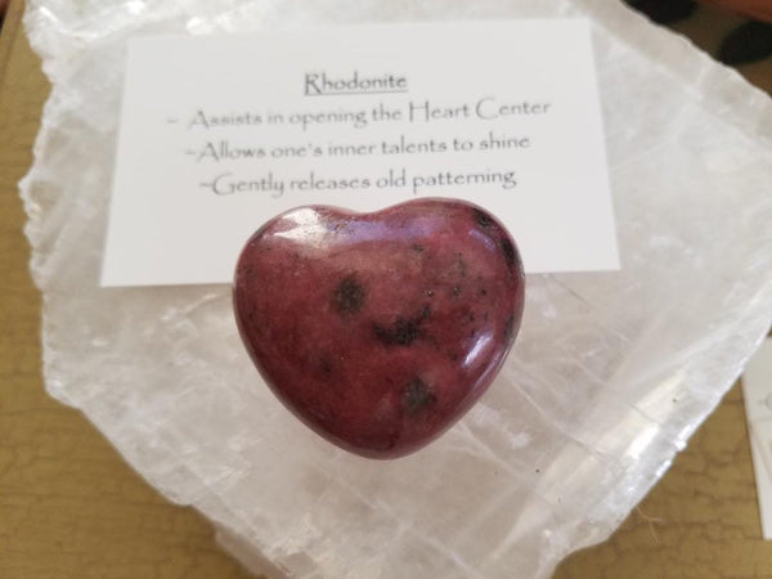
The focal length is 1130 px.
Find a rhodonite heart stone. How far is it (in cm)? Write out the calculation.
Position in the image: (378, 318)
Opposite edges: (242, 331), (523, 300)
Apparent size = sqrt((523 - 242)**2 + (331 - 300)**2) = 283 px
Physical size ~ 4.2 cm
Distance = focal length * physical size / apparent size = 1130 * 4.2 / 283 = 16.8 cm
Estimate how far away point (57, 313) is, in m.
0.207
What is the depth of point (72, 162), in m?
0.218
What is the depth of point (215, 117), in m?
0.221
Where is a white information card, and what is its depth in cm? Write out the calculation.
Position in the image: (357, 140)
Opposite edges: (117, 156), (600, 121)
Apparent size = sqrt((600 - 117)**2 + (156 - 121)**2) = 484 px
Physical size ~ 9.3 cm
Distance = focal length * physical size / apparent size = 1130 * 9.3 / 484 = 21.7 cm
